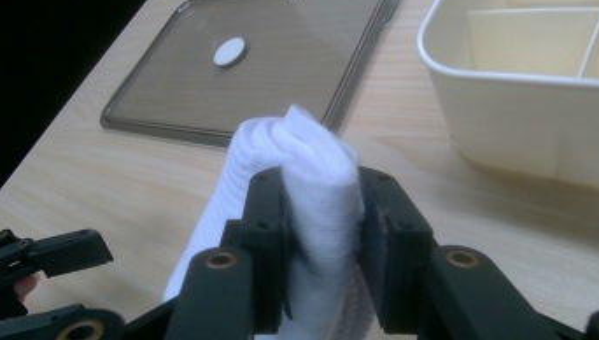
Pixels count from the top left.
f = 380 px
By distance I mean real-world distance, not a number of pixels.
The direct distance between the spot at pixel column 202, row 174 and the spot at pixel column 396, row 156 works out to 14.9 cm.
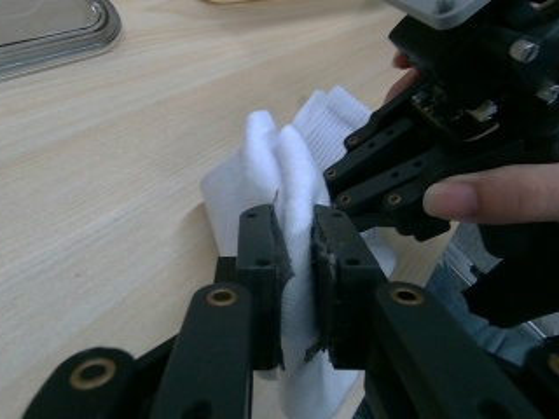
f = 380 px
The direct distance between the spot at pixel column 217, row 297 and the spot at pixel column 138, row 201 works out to 12.7 cm.
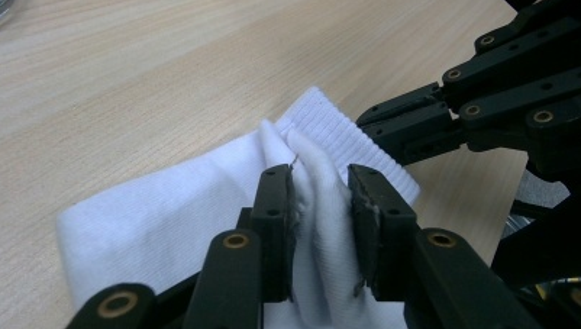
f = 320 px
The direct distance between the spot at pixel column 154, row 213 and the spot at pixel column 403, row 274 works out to 7.2 cm.
